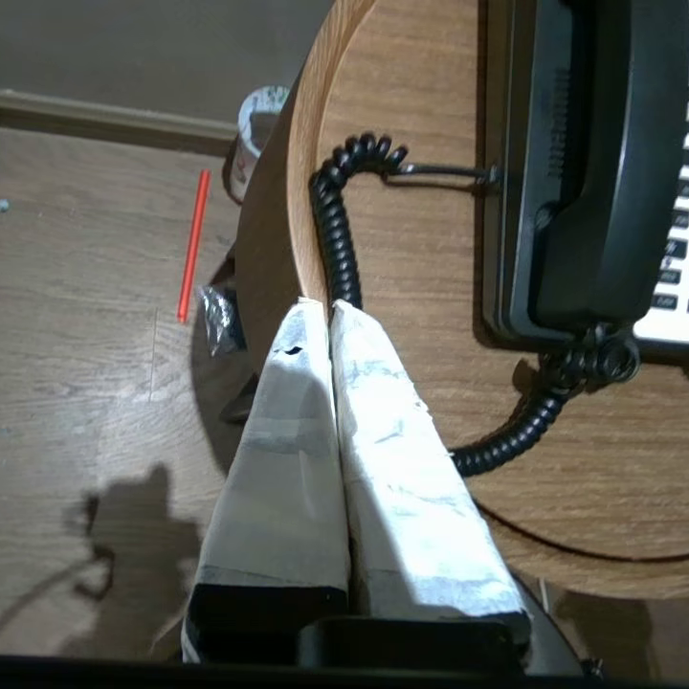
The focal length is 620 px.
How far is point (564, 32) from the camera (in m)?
0.307
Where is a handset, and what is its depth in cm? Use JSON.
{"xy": [600, 247], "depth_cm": 27.7}
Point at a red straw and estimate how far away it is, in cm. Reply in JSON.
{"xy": [205, 175], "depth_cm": 93.7}
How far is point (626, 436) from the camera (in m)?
0.346
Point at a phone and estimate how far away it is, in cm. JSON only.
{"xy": [638, 84], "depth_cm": 27.0}
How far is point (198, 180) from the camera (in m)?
0.935
